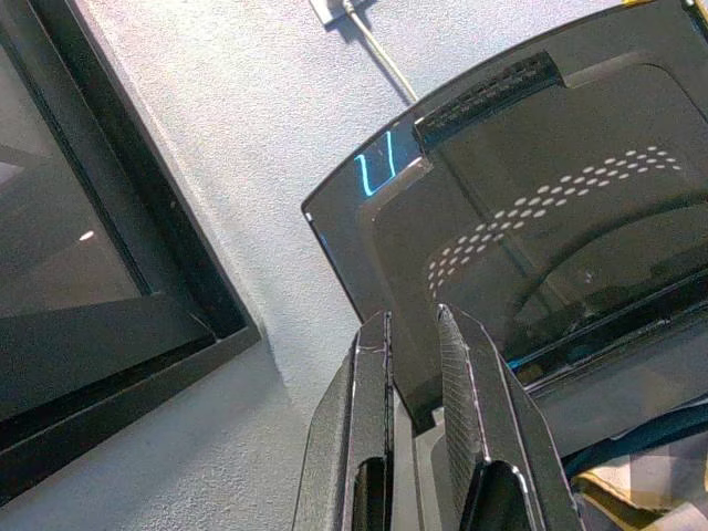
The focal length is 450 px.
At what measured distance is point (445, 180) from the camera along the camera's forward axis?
0.459 meters

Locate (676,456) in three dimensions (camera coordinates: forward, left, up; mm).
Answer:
(418, -300, -184)

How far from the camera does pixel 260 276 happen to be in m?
0.656

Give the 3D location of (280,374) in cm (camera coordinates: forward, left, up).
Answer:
(64.6, 11.3, -16.3)

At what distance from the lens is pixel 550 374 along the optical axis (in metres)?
0.439

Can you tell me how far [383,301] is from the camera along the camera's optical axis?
0.471 metres

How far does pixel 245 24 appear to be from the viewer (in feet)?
2.133

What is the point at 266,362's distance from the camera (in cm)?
62.8

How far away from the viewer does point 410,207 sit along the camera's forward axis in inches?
18.29

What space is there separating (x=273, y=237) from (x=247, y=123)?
0.564ft

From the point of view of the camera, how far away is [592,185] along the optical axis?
451 millimetres

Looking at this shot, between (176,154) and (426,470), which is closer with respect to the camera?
(426,470)

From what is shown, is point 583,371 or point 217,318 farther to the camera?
point 217,318

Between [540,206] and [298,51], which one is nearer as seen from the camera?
[540,206]

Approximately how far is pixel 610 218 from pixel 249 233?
0.464 metres

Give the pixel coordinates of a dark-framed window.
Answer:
(101, 278)

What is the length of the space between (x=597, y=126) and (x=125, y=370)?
50.9 cm

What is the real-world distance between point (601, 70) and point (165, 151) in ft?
1.833
